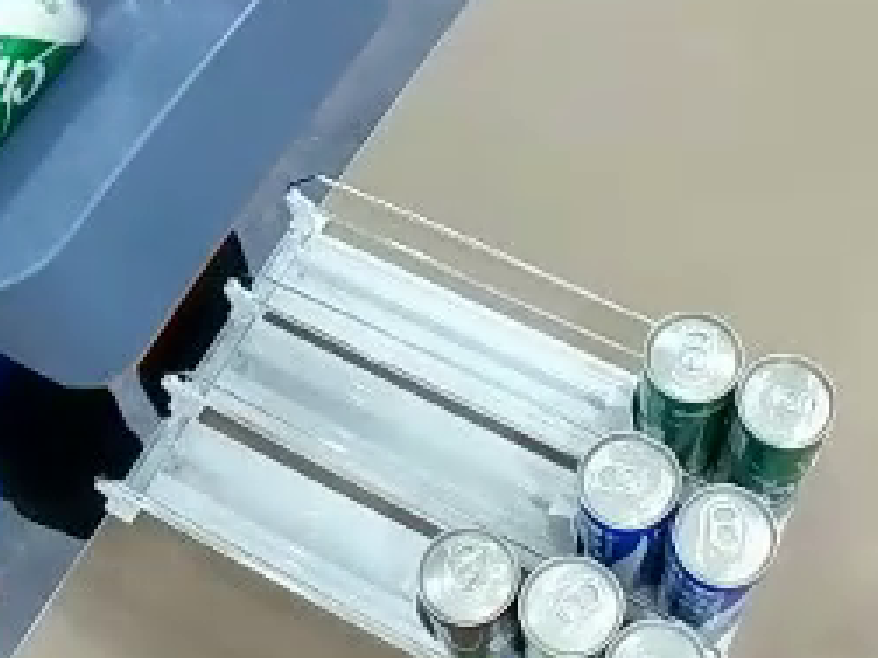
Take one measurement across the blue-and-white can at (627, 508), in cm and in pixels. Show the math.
True size ≈ 4.6 cm
Opposite edges: (579, 495), (670, 520)
Size in the image = √((670 − 579)² + (520 − 495)²) = 94 px
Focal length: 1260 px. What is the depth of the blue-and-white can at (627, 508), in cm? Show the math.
Depth = focal length × true size / size in the image = 1260 × 4.6 / 94 = 61.7 cm
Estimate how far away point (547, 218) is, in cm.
83.7
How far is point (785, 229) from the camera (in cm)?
82.2
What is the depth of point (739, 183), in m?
0.84
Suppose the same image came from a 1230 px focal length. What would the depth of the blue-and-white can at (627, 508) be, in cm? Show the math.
Depth = focal length × true size / size in the image = 1230 × 4.6 / 94 = 60.2 cm
